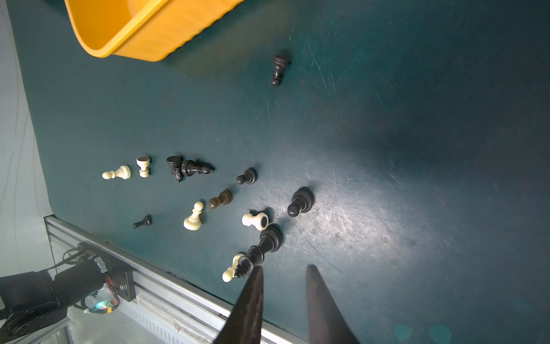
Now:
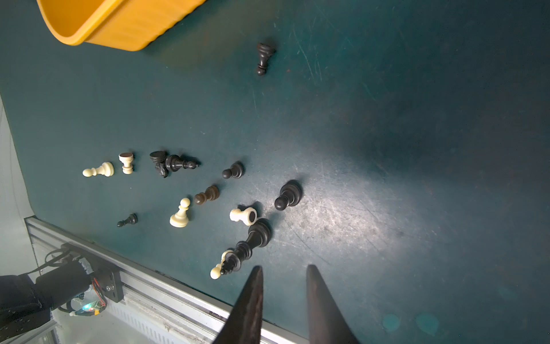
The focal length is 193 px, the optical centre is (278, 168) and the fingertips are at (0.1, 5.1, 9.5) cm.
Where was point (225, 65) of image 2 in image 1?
[241, 76]
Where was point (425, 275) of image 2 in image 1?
[438, 285]
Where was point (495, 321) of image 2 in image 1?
[510, 335]
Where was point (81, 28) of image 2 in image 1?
[110, 42]
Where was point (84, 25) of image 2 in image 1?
[112, 39]
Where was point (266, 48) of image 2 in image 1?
[281, 60]
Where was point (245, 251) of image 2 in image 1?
[257, 256]
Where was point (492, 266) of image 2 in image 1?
[506, 278]
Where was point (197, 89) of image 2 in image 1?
[213, 97]
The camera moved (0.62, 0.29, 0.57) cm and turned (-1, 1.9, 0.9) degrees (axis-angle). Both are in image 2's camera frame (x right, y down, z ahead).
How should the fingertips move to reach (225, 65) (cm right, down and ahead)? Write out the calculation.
In image 1: (241, 76)
Lens distortion: small
With the camera's turn undone = (241, 76) rotated by (1, -1.9, -0.9) degrees = (232, 72)
Disparity in x = 232 - 225 = 7 px, too small to triangulate
Depth by eye: about 20.0 cm
Right of the camera: about -5.5 cm
Down from the camera: about -10.0 cm
Offset = (right, down, depth) - fingertips = (-5.5, -10.0, 20.0) - (0.1, 5.1, 9.5) = (-5.6, -15.1, 10.5) cm
Is that point where the fingertips would close? no
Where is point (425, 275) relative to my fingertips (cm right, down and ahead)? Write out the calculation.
In image 1: (438, 285)
Lens distortion: small
With the camera's turn undone = (438, 285) rotated by (1, -1.9, -0.9) degrees = (428, 275)
Disparity in x = 428 - 425 = 3 px, too small to triangulate
Depth by eye: about 15.8 cm
Right of the camera: about 12.1 cm
Down from the camera: about 8.2 cm
Offset = (right, down, depth) - fingertips = (12.1, 8.2, 15.8) - (0.1, 5.1, 9.5) = (12.0, 3.1, 6.3) cm
Is that point where the fingertips would close? no
